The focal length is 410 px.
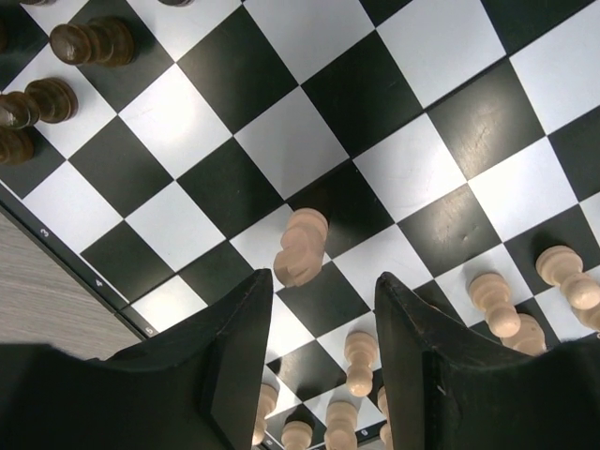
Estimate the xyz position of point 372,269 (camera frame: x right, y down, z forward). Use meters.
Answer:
(0.031, 0.019, 0.172)

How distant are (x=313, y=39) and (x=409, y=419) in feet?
0.387

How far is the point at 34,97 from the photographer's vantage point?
146mm

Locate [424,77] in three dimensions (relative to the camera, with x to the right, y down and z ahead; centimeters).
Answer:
(4.3, -5.1, 13.7)

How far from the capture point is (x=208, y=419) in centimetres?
7.1

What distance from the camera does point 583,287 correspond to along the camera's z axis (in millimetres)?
136

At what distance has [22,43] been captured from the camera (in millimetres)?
151

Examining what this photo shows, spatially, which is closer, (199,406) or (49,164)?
(199,406)

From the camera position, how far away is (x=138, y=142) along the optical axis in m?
0.162

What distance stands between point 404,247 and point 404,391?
87 millimetres

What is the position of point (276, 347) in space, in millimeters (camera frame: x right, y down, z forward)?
(-11, 60, 198)

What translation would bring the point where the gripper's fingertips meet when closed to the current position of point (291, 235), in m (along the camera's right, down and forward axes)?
(-0.011, -0.016, -0.003)

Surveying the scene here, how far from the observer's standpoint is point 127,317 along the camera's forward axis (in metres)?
0.204

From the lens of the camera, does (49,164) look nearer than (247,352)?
No

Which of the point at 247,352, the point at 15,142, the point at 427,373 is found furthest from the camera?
the point at 15,142

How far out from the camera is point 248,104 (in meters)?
0.149

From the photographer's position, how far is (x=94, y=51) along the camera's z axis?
5.12 inches

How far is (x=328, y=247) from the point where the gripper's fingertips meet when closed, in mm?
24

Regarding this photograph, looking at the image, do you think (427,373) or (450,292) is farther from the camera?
(450,292)

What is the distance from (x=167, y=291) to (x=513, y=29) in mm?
174

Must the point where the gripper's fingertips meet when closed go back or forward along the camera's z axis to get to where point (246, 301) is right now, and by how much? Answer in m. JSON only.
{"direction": "back", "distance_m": 0.041}

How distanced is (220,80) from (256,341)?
0.300 feet

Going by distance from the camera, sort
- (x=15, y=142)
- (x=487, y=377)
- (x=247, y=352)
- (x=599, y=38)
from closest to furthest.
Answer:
(x=487, y=377) < (x=247, y=352) < (x=599, y=38) < (x=15, y=142)

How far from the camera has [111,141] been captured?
163mm

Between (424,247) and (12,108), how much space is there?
0.502ft

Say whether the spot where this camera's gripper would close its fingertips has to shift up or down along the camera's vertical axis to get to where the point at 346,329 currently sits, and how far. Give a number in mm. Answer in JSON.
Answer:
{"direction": "down", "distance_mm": 29}

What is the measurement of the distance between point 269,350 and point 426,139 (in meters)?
0.123
